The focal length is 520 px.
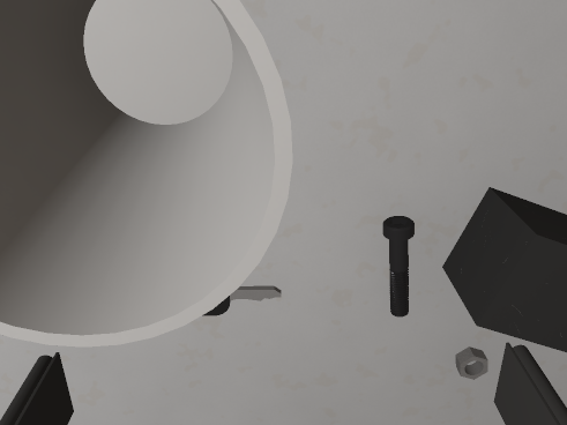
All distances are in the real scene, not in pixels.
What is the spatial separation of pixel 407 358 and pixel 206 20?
0.572ft

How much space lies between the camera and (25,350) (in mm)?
236

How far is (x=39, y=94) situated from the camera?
5.84 inches

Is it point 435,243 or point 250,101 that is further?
point 435,243

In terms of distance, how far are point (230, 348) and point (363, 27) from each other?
15.0 centimetres

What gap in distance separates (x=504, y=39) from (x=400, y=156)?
0.054m

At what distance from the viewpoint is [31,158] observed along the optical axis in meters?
0.136

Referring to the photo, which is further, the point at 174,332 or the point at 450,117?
the point at 174,332

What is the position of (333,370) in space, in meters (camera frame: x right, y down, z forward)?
(0.024, 0.075, 0.248)

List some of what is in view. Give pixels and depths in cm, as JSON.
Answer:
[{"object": "cube", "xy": [520, 270], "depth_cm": 17.9}, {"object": "nut", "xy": [475, 367], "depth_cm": 24.7}, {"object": "cup", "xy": [128, 162], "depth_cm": 16.2}, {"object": "bolt", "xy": [398, 261], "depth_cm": 21.1}]

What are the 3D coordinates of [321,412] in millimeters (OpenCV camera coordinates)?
(19, 101, 261)

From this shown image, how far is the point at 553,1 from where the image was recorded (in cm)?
17.9

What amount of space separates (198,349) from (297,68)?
134mm

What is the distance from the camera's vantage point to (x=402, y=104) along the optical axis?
19.2cm

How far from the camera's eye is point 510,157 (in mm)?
203

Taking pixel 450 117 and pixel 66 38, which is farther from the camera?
pixel 450 117

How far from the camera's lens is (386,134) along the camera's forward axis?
0.647 ft

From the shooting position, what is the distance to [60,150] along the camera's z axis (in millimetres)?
147
